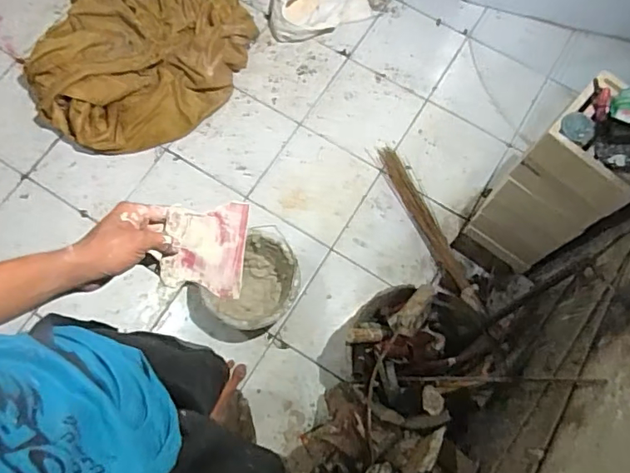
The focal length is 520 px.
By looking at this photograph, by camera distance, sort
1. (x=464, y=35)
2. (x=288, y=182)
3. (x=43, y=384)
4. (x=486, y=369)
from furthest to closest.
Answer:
1. (x=464, y=35)
2. (x=288, y=182)
3. (x=486, y=369)
4. (x=43, y=384)

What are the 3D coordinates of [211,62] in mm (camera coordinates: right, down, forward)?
(-312, -525, 1573)

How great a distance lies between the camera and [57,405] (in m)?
0.414

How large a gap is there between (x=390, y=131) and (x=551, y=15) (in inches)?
28.61

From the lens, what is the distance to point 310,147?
162.8 centimetres

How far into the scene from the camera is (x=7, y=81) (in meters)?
1.668

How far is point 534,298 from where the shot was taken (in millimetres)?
1142

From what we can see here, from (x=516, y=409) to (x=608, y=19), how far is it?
141.5 centimetres

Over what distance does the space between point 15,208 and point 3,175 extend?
119 millimetres

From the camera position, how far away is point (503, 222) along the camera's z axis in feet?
4.367

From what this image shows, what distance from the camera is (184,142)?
1.625 m

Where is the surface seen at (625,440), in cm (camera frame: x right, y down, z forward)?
(42.2, 27.7, 71.1)

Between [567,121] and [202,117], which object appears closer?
[567,121]

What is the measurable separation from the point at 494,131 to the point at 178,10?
43.74 inches

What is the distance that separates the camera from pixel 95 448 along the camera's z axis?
1.348 feet

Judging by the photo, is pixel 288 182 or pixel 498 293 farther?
pixel 288 182

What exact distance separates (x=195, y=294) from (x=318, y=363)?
15.57 inches

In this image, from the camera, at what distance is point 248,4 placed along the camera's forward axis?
183.1 cm

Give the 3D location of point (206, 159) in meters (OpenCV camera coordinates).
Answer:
(-0.334, -0.238, 1.610)

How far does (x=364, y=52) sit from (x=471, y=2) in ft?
1.426

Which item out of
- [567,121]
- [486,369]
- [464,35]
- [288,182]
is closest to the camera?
[567,121]

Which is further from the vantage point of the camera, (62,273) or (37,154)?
(37,154)

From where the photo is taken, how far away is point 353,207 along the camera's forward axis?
5.190 ft
